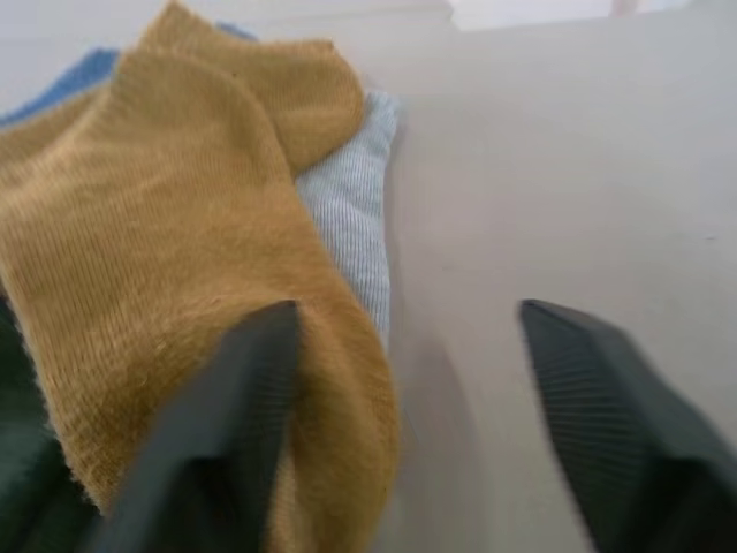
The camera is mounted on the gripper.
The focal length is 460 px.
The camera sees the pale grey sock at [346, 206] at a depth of 16 cm.
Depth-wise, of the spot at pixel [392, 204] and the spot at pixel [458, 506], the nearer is the spot at pixel [458, 506].
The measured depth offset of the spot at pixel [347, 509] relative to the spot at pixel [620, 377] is 2 cm.
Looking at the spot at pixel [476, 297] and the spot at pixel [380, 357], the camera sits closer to the spot at pixel [380, 357].
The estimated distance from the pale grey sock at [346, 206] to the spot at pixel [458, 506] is 10 cm.
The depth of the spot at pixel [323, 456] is 9 cm.
